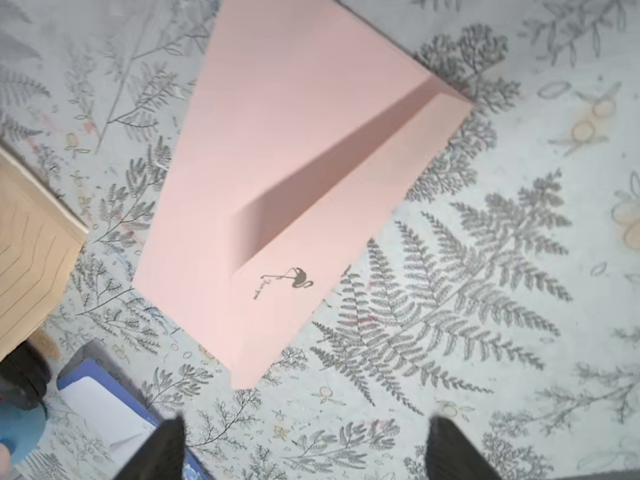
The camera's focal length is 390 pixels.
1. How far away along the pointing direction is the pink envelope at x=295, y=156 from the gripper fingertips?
117 millimetres.
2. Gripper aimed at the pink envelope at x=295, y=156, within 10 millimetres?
No.
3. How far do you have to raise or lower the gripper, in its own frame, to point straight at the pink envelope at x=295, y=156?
Up by 28 millimetres.
